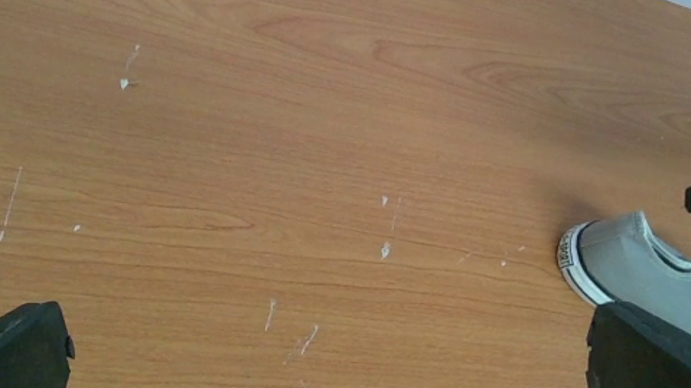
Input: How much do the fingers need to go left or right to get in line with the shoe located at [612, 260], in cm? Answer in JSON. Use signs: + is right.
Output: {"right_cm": 21.5}
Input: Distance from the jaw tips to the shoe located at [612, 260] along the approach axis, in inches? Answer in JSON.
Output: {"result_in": 10.7}
